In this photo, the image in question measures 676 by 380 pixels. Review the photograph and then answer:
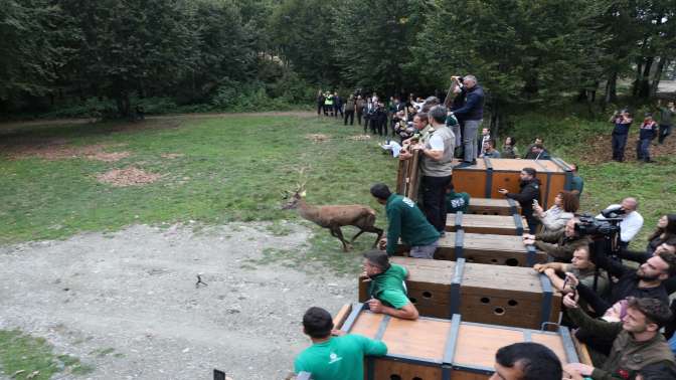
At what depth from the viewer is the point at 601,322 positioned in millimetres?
4312

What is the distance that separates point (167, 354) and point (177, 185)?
9388 mm

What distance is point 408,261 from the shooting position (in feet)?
19.0

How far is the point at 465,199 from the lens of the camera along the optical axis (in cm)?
838

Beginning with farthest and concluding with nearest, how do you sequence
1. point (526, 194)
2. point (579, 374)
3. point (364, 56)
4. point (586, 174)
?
point (364, 56)
point (586, 174)
point (526, 194)
point (579, 374)

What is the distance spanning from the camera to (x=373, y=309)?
4.62m

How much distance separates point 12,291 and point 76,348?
9.19ft

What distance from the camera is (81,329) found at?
22.9ft

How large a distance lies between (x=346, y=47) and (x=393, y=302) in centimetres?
3350

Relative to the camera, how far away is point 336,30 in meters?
35.5

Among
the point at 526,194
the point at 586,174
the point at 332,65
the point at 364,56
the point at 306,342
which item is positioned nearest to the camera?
the point at 306,342

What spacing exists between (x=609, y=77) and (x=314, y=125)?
16.1 metres

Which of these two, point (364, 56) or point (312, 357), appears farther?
point (364, 56)

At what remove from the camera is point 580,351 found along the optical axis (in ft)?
13.0

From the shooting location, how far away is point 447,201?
324 inches

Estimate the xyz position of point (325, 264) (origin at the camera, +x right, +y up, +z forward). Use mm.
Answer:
(-239, -1422, 9023)

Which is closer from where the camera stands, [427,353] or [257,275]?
[427,353]

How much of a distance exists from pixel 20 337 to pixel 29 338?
16 centimetres

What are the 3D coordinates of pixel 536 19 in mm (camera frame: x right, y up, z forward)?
(8071, 6927, 19312)

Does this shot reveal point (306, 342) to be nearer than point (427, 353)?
No

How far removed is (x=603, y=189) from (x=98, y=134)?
80.0 ft

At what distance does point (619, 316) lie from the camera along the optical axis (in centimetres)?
444

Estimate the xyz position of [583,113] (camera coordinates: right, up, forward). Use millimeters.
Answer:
(12295, 3847, 23766)
